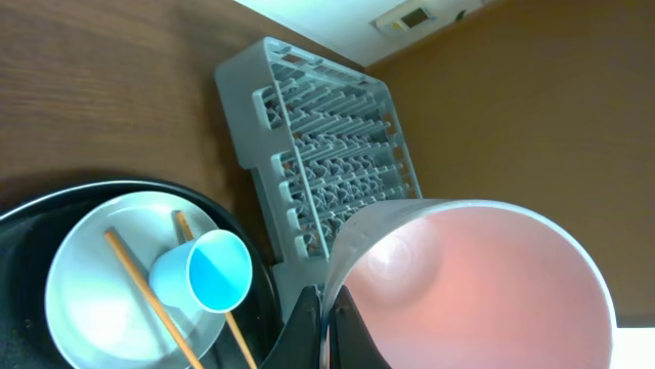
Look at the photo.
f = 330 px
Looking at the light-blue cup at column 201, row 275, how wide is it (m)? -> Maybe 0.099 m.
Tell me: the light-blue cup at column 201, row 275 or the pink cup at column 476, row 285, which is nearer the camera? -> The pink cup is closer.
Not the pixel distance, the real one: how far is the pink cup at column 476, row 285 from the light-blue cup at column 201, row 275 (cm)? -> Just about 29.3 cm.
